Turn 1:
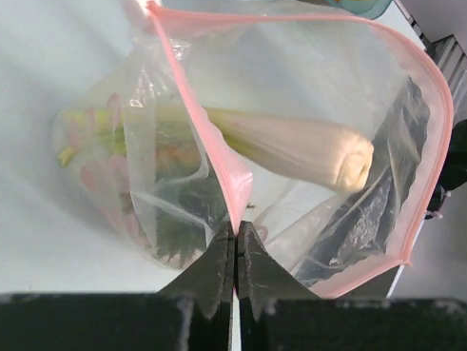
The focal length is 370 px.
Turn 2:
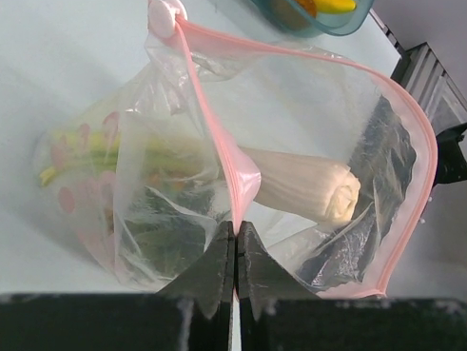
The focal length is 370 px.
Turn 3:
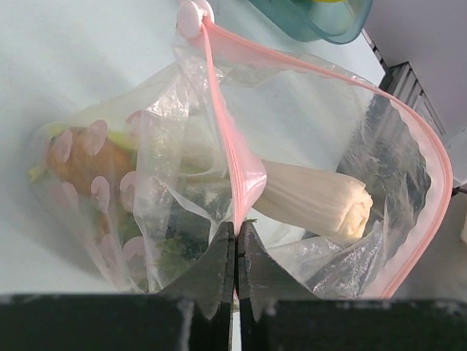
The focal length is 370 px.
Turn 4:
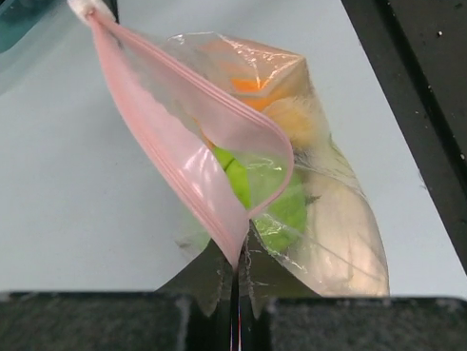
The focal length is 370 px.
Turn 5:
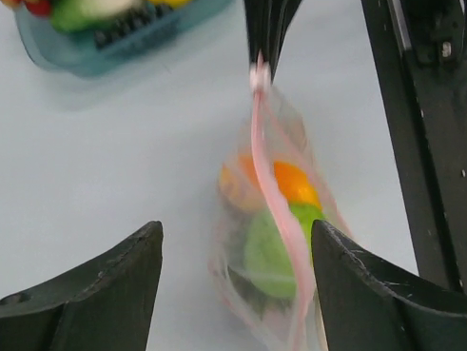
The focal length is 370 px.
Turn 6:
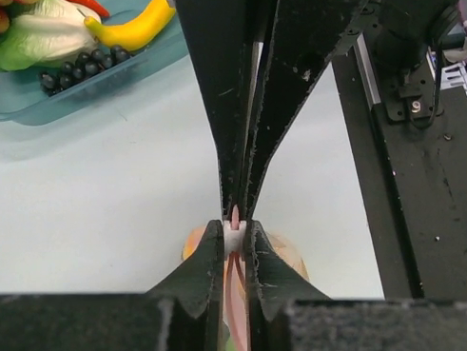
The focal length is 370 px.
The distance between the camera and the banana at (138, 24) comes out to 529 mm.
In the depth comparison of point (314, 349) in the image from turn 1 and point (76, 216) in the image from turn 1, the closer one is point (314, 349) in the image from turn 1.
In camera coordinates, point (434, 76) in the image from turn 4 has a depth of 379 mm.
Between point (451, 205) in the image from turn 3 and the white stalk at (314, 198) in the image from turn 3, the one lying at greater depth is point (451, 205) in the image from turn 3.
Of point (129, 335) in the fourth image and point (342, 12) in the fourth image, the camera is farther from point (342, 12) in the fourth image.
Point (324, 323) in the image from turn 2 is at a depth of 32 mm.
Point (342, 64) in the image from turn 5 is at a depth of 522 mm.
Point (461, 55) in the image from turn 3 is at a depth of 707 mm.
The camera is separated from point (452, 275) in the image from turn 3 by 811 mm.
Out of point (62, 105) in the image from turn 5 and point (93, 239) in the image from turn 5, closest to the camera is point (93, 239) in the image from turn 5.
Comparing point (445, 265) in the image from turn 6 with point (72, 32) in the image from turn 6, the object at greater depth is point (72, 32) in the image from turn 6.
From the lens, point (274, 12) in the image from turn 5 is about 177 mm away.
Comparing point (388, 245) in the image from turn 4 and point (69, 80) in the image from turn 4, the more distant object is point (69, 80) in the image from turn 4.
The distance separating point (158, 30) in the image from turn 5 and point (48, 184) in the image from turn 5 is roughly 284 mm.
